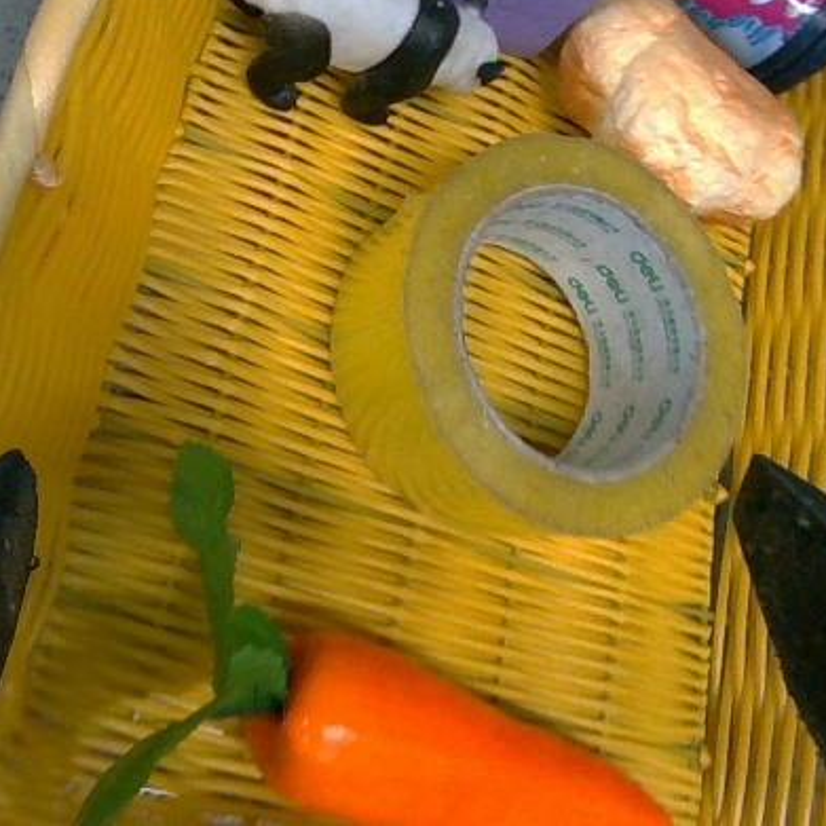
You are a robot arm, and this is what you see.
how much further does the gripper need to advance to be level with the tape located at (398, 385) Answer: 9.8 cm.
Which way, and how far, should the hand shift sideways to be centered on the tape located at (398, 385)? Answer: Right: 1.4 cm.
